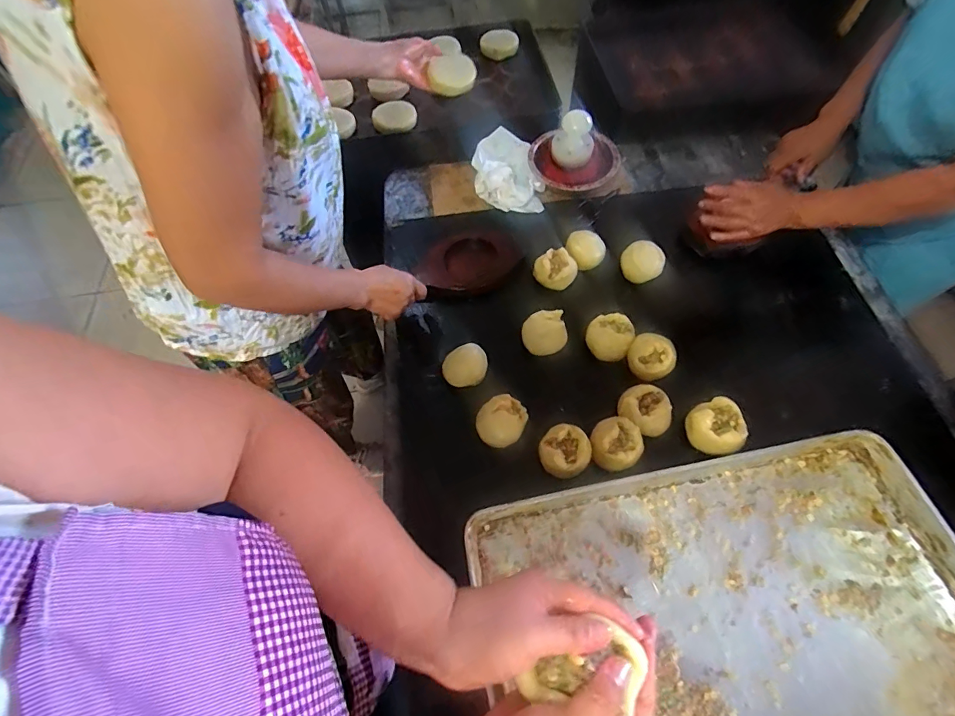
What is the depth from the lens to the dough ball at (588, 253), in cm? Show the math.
Opposite edges: (575, 230), (597, 266)
True size parallel to the image plane ≈ 7.7 cm
Apparent size = √((597 - 575)² + (266 - 230)²) = 42 px
Focal length ≈ 440 px
Distance = focal length · true size / apparent size = 440 · 7.7 / 42 = 80.7 cm
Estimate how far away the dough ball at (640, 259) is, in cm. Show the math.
Opposite edges: (619, 263), (665, 262)
True size parallel to the image plane ≈ 8.5 cm
Apparent size = √((665 - 619)² + (263 - 262)²) = 46 px
Distance = focal length · true size / apparent size = 440 · 8.5 / 46 = 81.3 cm
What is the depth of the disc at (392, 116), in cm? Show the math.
Opposite edges: (371, 116), (417, 116)
True size parallel to the image plane ≈ 10.2 cm
Apparent size = 417 - 371 = 46 px
Distance = focal length · true size / apparent size = 440 · 10.2 / 46 = 97.6 cm
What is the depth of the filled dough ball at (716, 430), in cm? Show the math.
Opposite edges: (684, 426), (748, 426)
True size parallel to the image plane ≈ 9.5 cm
Apparent size = 748 - 684 = 64 px
Distance = focal length · true size / apparent size = 440 · 9.5 / 64 = 65.3 cm
